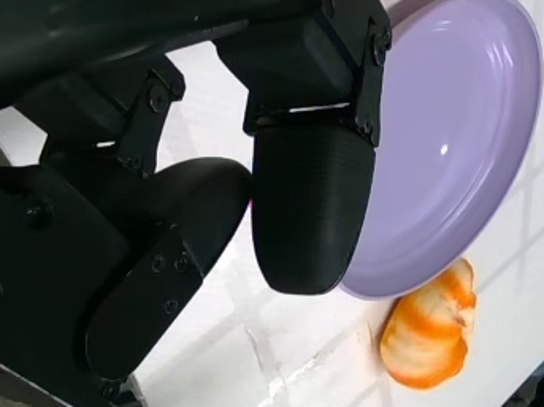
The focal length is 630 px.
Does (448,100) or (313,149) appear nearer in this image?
(313,149)

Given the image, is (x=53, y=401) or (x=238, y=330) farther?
(x=238, y=330)

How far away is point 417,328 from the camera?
46.4 cm

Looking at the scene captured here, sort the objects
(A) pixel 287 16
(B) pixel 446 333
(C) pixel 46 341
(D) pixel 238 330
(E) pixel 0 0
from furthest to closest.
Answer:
1. (B) pixel 446 333
2. (D) pixel 238 330
3. (A) pixel 287 16
4. (C) pixel 46 341
5. (E) pixel 0 0

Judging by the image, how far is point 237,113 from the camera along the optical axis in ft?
0.986

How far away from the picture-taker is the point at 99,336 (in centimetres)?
9.4

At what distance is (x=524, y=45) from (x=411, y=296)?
19.6 centimetres

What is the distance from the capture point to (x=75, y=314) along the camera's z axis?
0.303 feet

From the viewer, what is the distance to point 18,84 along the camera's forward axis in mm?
65

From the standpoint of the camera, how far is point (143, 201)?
4.48 inches

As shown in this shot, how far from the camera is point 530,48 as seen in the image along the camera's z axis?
1.319 feet

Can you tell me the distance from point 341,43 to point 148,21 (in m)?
0.060

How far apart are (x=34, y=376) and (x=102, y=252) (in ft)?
0.064

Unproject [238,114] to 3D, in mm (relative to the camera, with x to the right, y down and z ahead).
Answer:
(-16, -43, 302)

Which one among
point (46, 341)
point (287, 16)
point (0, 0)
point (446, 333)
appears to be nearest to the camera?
point (0, 0)

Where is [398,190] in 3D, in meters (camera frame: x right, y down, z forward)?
(0.084, -0.009, 0.414)

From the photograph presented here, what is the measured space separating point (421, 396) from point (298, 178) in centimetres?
52.4

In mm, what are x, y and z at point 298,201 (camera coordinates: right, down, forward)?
(6, 0, 128)

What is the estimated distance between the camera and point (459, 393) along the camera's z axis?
66.0 cm

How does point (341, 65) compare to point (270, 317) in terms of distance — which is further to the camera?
point (270, 317)

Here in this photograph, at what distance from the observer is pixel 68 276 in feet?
0.299

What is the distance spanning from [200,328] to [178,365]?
25mm
